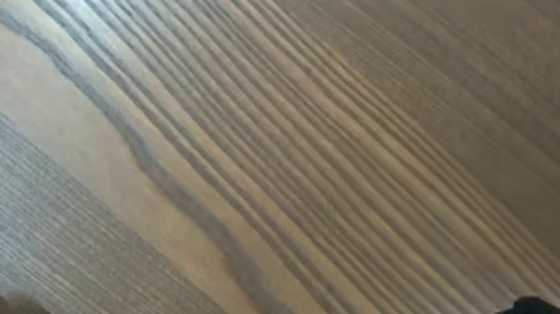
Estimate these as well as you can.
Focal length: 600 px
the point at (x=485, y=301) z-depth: 0.359 m.
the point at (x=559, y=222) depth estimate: 0.366 m.
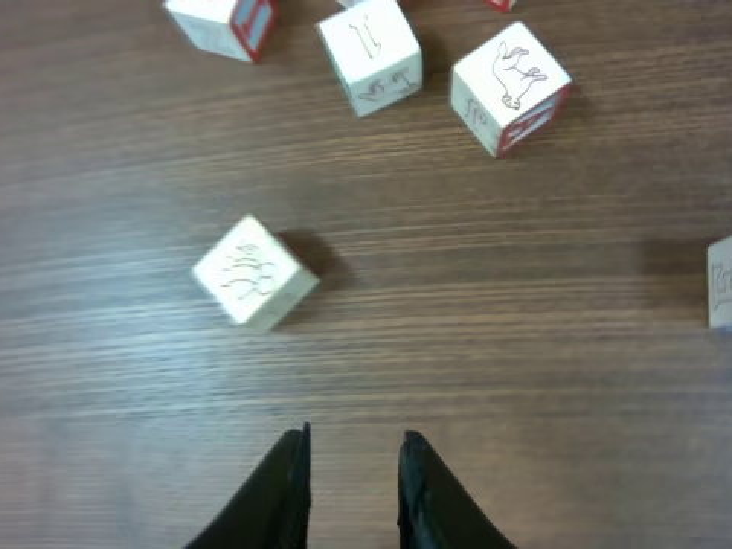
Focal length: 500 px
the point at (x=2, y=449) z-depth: 0.218 m.
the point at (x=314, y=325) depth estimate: 0.207 m.
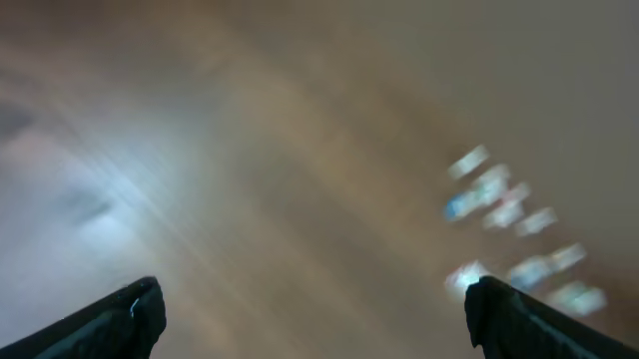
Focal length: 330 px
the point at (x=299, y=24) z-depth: 0.705 m.
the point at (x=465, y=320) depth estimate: 0.523 m.
